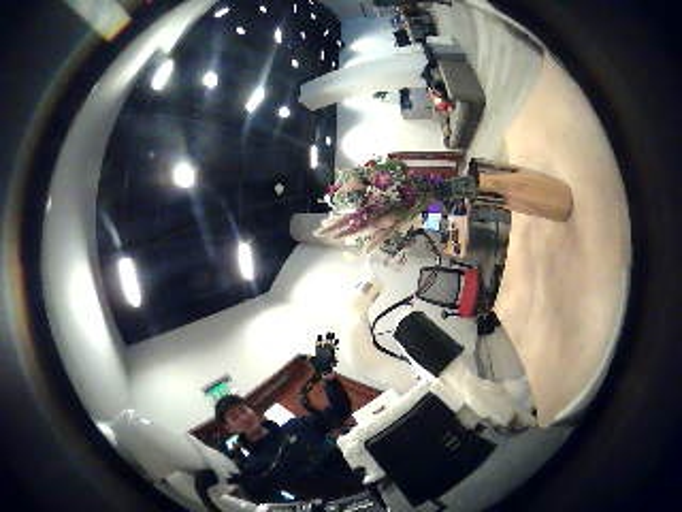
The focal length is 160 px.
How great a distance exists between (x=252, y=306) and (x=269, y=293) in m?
0.556

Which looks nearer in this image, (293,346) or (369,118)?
(293,346)

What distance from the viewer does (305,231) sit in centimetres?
365.5

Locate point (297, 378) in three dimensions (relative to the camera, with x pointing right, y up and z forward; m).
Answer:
(-0.419, -1.339, 1.413)

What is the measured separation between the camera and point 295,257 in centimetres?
377.6

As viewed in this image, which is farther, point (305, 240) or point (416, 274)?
point (305, 240)

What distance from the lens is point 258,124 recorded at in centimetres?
233.9

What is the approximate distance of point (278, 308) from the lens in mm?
2705

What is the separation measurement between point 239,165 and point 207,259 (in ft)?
5.408

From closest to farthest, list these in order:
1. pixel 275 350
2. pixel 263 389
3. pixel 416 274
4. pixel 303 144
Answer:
pixel 263 389 → pixel 275 350 → pixel 416 274 → pixel 303 144

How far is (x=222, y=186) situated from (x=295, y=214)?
70.43 inches

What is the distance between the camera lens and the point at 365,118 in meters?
3.757

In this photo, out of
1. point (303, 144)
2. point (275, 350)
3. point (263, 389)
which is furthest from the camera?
point (303, 144)

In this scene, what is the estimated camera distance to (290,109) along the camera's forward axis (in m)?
2.828

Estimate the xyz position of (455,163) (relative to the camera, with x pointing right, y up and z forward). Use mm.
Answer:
(2916, 2197, 3097)

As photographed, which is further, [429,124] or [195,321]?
[429,124]

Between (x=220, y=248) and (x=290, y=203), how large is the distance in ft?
6.090

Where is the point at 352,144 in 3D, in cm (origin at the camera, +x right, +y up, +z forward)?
(45.9, 313.5, 414.6)

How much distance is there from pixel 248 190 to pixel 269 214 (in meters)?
0.666

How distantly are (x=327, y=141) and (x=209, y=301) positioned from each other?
488.5 cm

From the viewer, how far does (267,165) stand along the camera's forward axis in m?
2.789

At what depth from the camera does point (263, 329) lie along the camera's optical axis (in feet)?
6.805

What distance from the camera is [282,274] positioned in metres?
3.538
